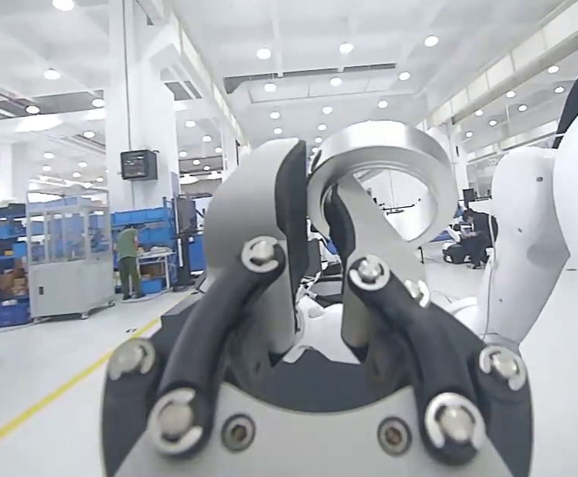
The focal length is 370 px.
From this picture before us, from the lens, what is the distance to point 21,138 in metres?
7.180

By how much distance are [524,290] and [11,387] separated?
13.360 ft

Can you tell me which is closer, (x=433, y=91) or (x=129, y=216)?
(x=129, y=216)

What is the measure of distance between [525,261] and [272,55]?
746.3 cm

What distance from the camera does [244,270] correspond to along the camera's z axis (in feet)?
0.283

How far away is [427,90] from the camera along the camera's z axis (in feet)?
24.971

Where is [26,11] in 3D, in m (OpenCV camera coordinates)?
(-3.869, -3.262, 4.986)

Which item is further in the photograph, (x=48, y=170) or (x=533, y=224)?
(x=48, y=170)

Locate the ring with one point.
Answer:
[384,185]

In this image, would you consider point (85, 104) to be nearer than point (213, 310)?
No

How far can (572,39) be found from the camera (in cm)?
586.3

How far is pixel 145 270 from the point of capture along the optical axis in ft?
22.337

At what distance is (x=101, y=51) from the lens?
19.441ft

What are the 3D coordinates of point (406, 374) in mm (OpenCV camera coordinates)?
(23, 27, 76)

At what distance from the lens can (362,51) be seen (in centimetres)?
696.9

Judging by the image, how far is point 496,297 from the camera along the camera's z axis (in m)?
0.519

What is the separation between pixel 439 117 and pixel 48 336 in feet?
25.582

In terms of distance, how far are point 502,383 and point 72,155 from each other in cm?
857.7
